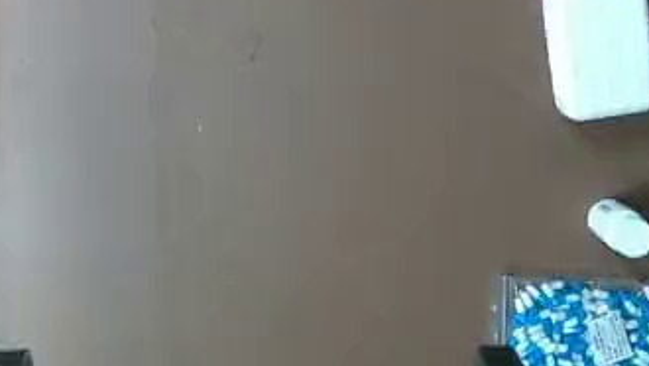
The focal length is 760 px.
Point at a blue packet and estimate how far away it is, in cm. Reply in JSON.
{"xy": [573, 329], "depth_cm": 62.7}
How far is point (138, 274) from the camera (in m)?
0.634
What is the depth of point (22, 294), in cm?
63.8
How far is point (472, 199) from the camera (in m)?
0.626
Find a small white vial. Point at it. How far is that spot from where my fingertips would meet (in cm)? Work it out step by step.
Where the fingertips would meet: pixel (261, 355), depth ≈ 15.6 cm
Small white vial: pixel (626, 233), depth ≈ 58.1 cm
Ahead = object depth - fingertip depth = 58.1 - 15.6 = 42.5 cm
Right of the fingertips ≈ 25.6 cm
Down from the fingertips ≈ 5.7 cm
Total distance = sqrt(ahead^2 + right^2 + down^2) = sqrt(42.5^2 + 25.6^2 + 5.7^2) = 49.9 cm
